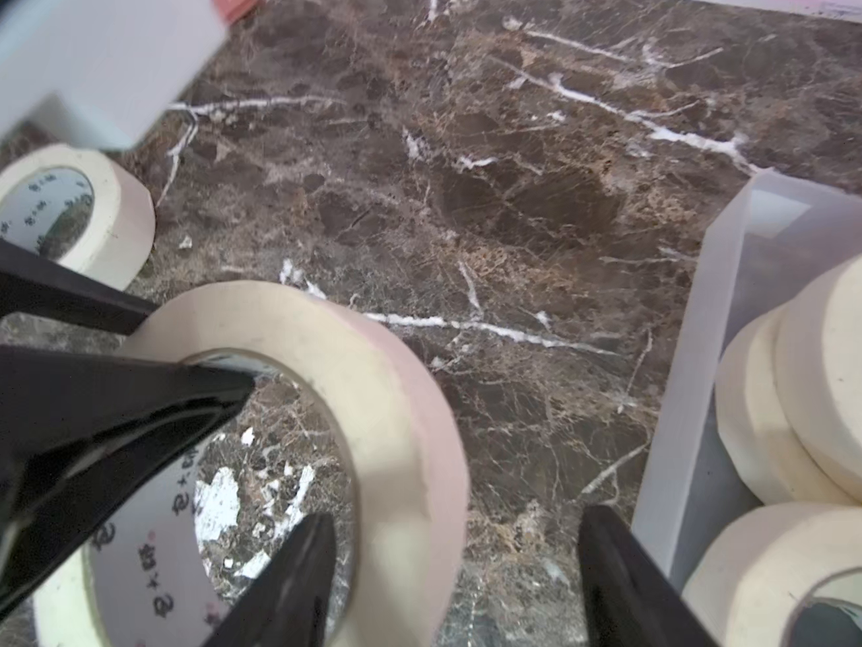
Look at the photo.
Prompt: Swinging the camera right or left: which one points it more away from the roll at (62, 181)?
Response: right

Prompt: Does the left half of the photo contain more or less of the roll than the right half?
Response: more

